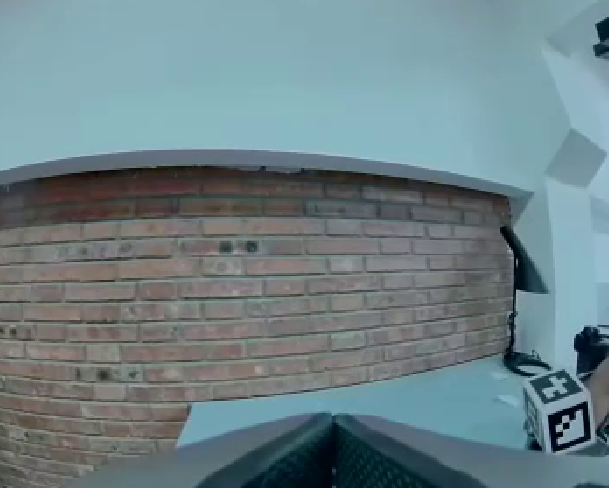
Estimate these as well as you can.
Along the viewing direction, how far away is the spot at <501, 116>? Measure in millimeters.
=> 834
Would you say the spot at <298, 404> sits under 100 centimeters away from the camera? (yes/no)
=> yes
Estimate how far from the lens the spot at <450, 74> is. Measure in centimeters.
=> 80.3
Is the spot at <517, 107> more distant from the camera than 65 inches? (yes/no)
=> no
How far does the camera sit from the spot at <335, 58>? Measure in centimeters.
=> 71.7
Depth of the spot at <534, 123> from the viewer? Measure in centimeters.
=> 78.6
